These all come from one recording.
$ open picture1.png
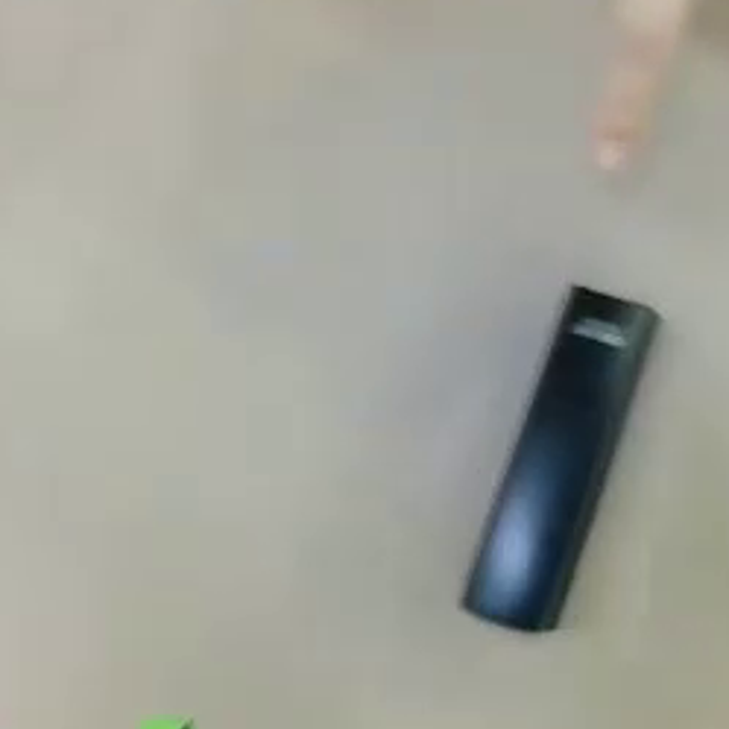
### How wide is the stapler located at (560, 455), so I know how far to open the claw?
3.1 cm.

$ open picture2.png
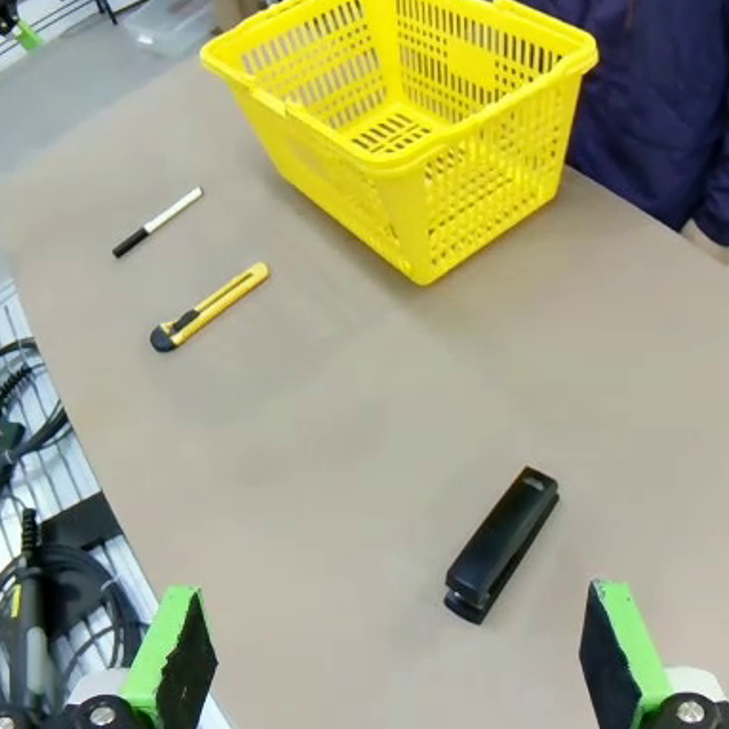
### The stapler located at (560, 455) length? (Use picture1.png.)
11.1 cm.

